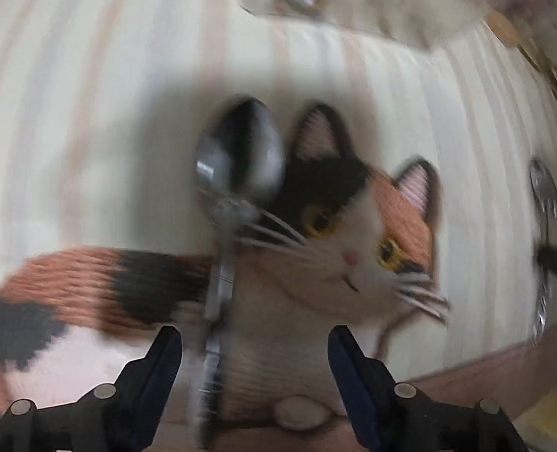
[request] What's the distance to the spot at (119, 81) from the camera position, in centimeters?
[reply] 16.1cm
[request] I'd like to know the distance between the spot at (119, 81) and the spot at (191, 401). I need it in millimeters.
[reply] 199mm
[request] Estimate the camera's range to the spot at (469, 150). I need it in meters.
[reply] 0.211m
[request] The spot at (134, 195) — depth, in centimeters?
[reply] 15.5cm
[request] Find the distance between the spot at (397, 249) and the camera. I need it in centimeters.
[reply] 18.2cm
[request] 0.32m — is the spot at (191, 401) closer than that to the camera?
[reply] yes
